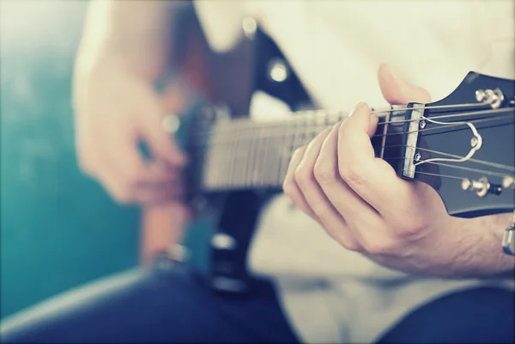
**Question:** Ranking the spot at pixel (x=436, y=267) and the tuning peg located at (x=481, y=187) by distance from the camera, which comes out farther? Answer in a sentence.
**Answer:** The spot at pixel (x=436, y=267) is deeper.

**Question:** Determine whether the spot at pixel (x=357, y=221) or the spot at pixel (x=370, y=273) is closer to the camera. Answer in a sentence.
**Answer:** That's the spot at pixel (x=357, y=221).

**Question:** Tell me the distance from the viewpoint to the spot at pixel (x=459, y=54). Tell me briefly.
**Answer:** 0.69 m.

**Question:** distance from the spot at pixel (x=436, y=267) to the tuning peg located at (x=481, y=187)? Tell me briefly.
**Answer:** approx 0.13 m

